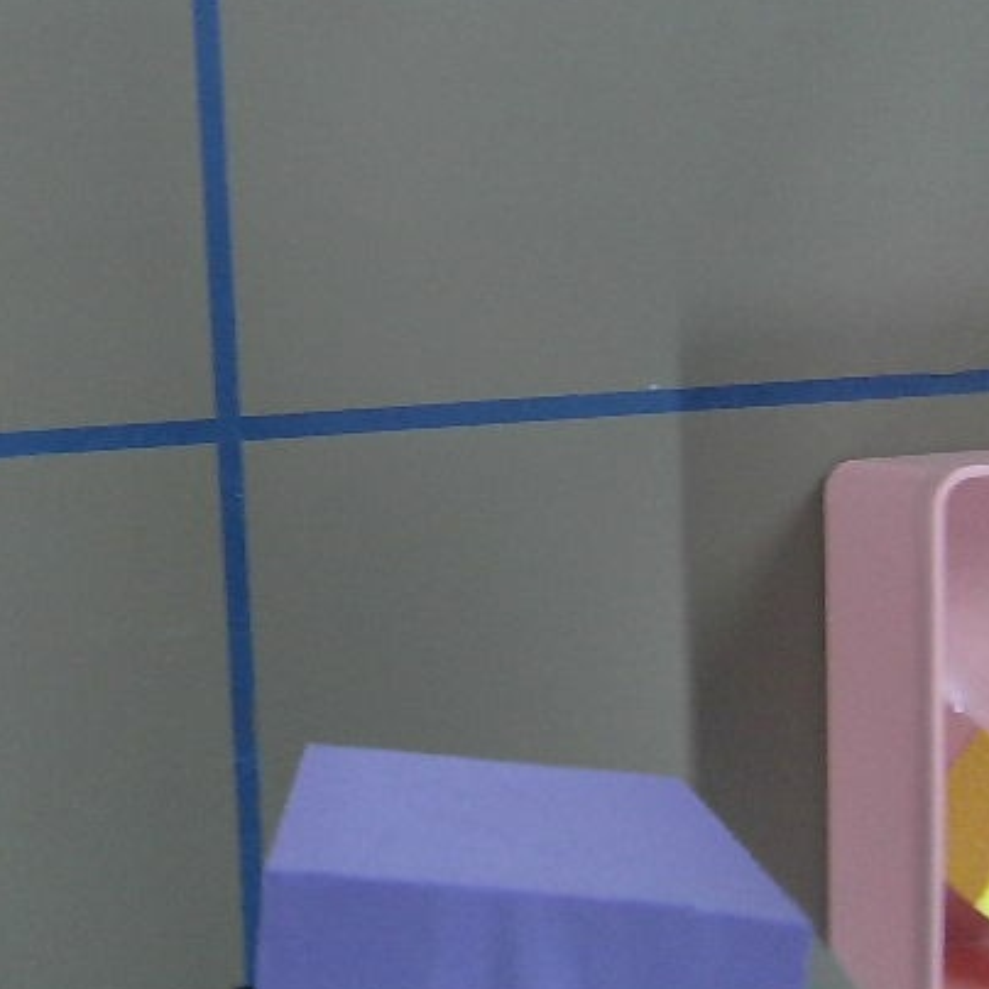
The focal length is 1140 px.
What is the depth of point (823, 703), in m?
0.494
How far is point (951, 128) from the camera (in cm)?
48.1
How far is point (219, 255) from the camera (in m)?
0.453
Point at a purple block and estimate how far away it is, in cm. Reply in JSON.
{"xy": [429, 880], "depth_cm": 12.5}
